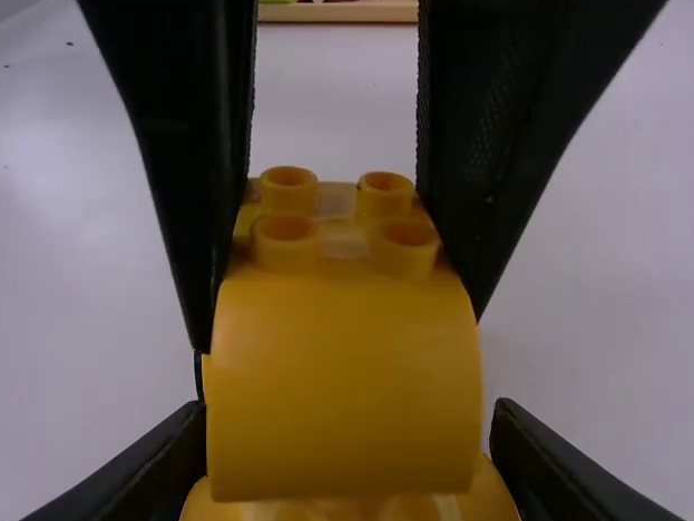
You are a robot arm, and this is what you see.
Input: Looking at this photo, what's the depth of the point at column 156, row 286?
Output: 0.148 m
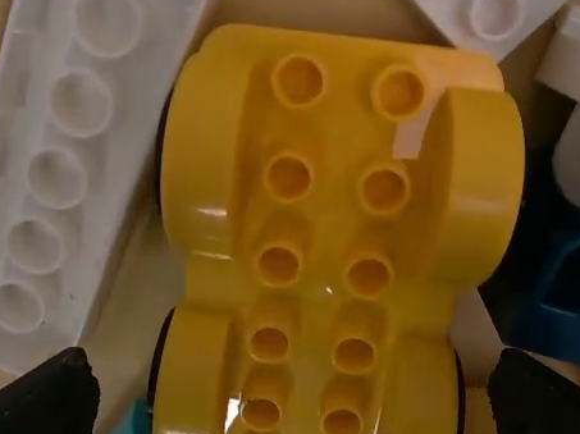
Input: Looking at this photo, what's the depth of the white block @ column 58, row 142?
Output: 0.103 m
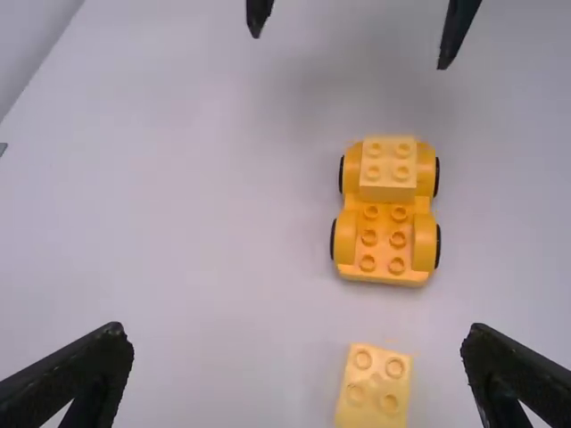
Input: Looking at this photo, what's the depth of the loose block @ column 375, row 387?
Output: 0.168 m
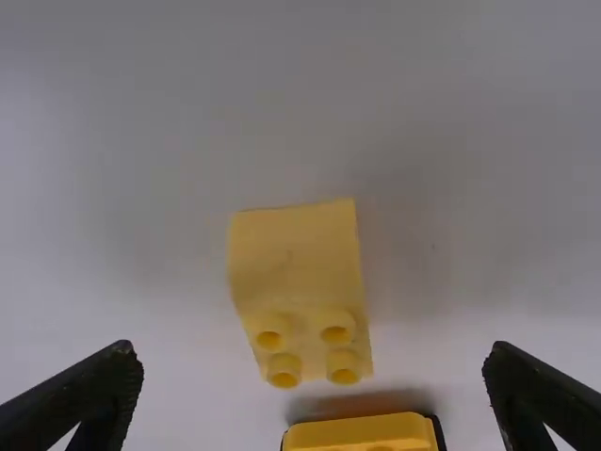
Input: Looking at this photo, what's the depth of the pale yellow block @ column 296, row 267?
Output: 0.085 m
